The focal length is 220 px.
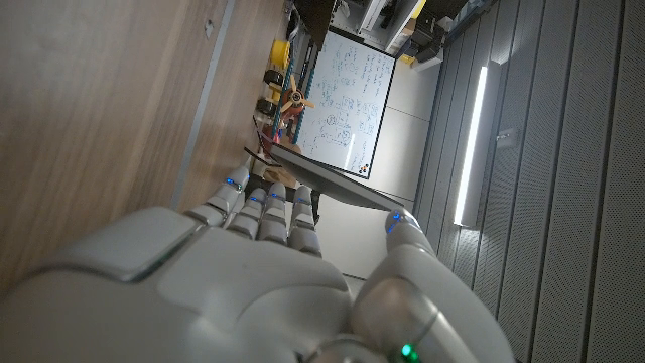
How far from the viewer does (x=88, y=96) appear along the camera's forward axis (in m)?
0.12

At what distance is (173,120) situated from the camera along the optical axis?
20.7 centimetres

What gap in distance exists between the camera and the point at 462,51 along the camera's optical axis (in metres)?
2.22

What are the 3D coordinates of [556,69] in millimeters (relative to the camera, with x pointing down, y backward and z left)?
(-678, -1392, -1486)

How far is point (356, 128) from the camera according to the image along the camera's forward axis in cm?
213.1

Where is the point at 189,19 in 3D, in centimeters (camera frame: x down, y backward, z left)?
(-13.4, -19.3, 11.1)

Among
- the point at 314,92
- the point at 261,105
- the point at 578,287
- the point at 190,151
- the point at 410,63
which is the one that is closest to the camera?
the point at 190,151

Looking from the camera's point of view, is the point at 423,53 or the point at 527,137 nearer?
the point at 527,137

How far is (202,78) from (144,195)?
0.419 ft

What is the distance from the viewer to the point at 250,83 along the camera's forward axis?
0.43 m

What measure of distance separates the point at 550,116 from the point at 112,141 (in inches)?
79.35

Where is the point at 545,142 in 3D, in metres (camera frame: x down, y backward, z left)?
(-0.251, -1.365, -1.391)

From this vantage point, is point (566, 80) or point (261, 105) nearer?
point (261, 105)

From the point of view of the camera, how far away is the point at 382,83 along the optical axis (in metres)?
2.14

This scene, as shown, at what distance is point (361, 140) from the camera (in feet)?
7.05

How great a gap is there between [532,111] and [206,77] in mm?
2002

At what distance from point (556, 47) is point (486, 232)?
1.17 m

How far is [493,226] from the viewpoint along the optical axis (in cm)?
157.1

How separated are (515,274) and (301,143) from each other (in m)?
1.75

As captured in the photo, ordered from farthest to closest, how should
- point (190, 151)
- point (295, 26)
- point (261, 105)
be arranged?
1. point (295, 26)
2. point (261, 105)
3. point (190, 151)

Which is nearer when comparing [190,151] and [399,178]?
[190,151]

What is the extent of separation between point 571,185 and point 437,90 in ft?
5.29

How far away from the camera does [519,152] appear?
1.51 meters
